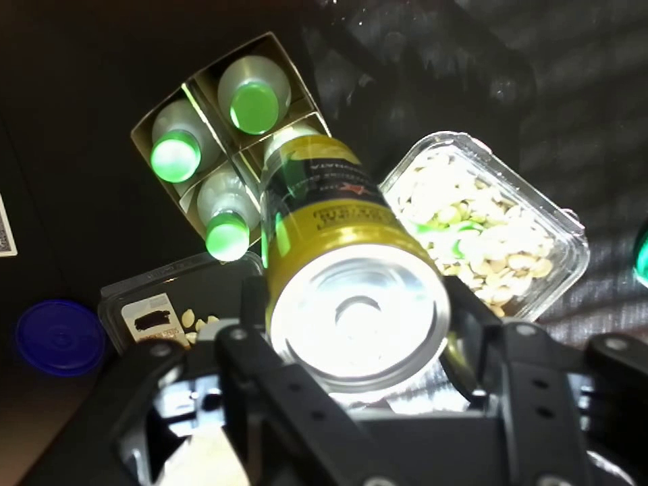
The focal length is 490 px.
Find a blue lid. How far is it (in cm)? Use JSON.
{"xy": [60, 335], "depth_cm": 50.9}
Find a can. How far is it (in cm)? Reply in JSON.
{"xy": [357, 312], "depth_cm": 15.5}
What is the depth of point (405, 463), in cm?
8.3
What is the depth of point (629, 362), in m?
0.108
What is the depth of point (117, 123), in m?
0.431
